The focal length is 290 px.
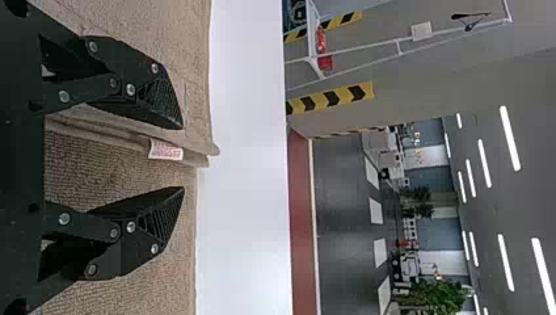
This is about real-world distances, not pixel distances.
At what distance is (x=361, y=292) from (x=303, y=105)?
3579mm

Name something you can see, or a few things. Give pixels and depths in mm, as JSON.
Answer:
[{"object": "small pale tag", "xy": [164, 151], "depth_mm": 232}]

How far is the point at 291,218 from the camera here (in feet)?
8.463

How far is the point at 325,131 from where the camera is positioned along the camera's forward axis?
2773mm

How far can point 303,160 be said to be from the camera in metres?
2.979

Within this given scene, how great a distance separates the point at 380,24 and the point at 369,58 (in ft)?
0.937

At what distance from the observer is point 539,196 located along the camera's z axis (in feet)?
14.606

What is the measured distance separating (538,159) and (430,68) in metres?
3.857

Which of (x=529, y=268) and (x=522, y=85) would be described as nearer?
(x=522, y=85)

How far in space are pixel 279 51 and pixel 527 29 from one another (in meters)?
1.920

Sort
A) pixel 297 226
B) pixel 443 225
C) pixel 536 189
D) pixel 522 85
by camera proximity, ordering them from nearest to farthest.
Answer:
1. pixel 522 85
2. pixel 297 226
3. pixel 536 189
4. pixel 443 225

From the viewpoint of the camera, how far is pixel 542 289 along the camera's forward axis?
4964 millimetres

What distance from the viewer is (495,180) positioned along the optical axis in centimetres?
679.3

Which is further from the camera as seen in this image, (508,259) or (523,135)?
(508,259)

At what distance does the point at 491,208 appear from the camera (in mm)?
7506

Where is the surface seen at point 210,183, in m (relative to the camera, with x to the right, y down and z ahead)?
(-0.076, 0.029, 0.303)

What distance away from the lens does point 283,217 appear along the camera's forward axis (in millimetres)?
436

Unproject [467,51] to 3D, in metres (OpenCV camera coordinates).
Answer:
(1.166, -0.658, 1.776)
